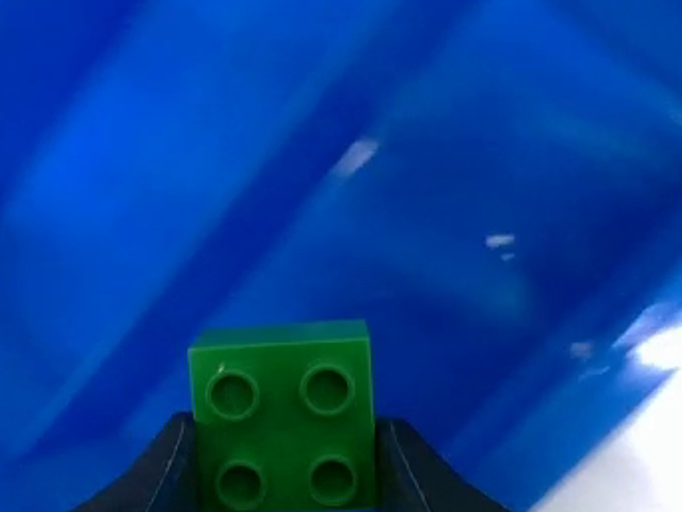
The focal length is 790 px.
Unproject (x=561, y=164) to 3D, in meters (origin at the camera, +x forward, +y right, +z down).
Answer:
(0.216, 0.059, -0.024)

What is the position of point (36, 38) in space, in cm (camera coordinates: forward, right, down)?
(22.6, -8.7, -6.2)

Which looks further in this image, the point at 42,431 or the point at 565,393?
the point at 42,431

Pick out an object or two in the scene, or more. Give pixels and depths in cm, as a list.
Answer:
- green brick (284, 417): 13.2 cm

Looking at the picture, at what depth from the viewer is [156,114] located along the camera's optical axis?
0.245 meters

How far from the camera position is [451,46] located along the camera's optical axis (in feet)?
0.735

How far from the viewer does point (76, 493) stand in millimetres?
205

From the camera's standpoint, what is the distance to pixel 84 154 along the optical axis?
0.823 ft

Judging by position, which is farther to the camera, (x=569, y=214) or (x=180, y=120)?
(x=180, y=120)

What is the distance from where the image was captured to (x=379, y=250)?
22.8 cm

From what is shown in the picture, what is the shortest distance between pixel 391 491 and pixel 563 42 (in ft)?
0.478

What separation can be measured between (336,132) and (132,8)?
78 millimetres

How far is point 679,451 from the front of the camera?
210 mm

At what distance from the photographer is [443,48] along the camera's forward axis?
225mm

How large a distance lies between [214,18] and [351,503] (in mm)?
162

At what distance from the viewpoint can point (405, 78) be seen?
0.226 meters

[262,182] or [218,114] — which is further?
[218,114]

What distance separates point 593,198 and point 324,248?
0.076 metres
